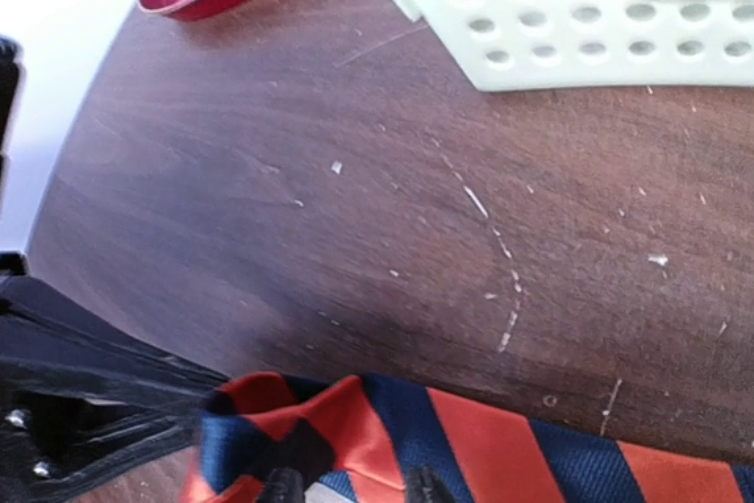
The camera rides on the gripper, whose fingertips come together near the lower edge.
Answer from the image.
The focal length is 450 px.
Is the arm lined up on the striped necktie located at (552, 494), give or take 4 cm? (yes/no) no
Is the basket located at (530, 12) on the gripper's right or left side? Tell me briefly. Right!
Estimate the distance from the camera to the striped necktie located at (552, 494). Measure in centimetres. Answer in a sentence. The camera is 9.7 cm from the striped necktie located at (552, 494).
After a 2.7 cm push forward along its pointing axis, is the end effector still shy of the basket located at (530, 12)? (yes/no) yes
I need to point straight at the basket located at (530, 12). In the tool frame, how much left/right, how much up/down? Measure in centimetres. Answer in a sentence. To line the gripper up with the basket located at (530, 12) in its own frame, it should move 4.6 cm right and 10.4 cm up.
